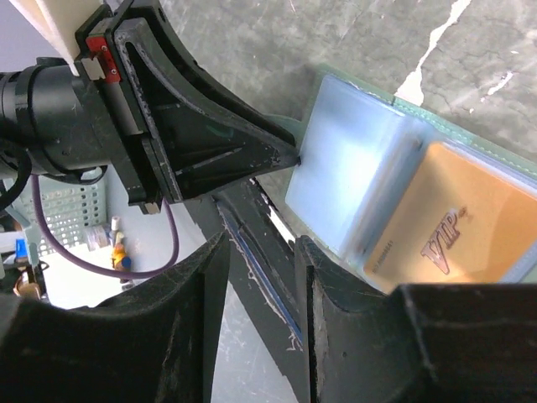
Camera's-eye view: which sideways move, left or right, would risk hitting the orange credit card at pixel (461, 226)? Right.
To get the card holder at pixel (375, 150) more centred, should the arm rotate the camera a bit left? No.
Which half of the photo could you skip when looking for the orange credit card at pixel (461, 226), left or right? Left.
